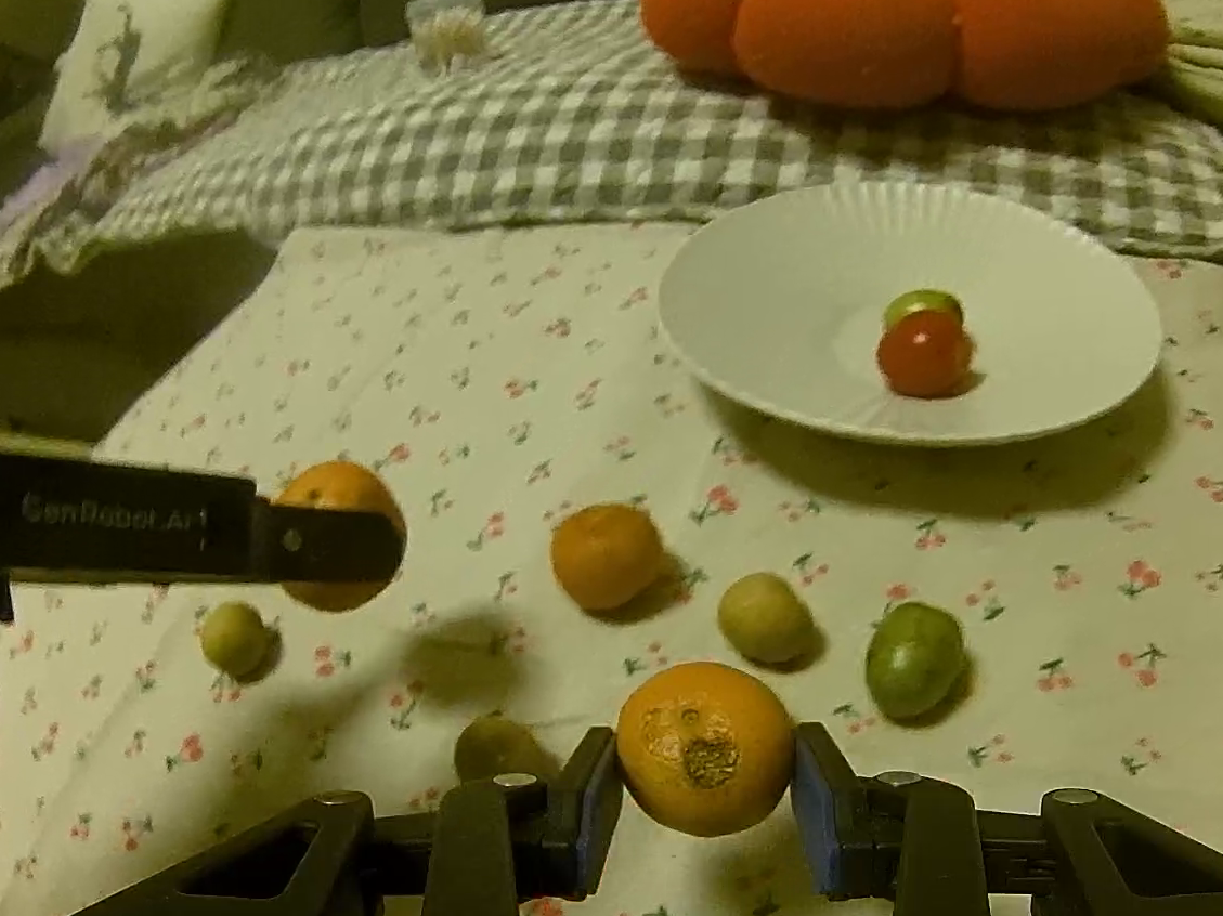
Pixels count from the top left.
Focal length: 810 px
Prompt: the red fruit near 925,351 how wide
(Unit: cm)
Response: around 3.7cm

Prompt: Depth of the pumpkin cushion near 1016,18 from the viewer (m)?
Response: around 0.348m

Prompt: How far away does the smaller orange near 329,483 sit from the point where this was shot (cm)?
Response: around 18.8cm

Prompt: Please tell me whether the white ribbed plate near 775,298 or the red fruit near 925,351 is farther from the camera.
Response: the white ribbed plate

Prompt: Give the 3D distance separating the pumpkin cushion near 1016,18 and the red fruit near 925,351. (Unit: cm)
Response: around 23.3cm

